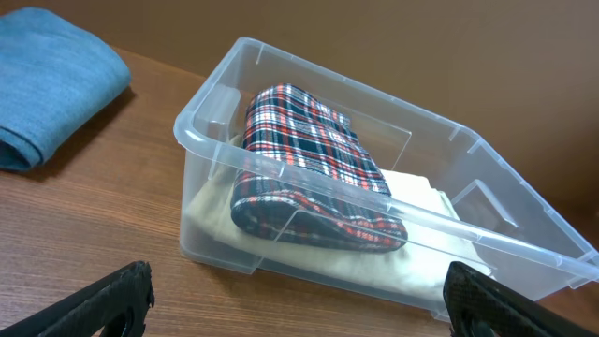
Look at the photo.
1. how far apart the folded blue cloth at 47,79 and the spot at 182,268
~0.251 m
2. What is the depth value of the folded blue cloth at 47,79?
~0.317 m
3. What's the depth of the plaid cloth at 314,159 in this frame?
~0.300 m
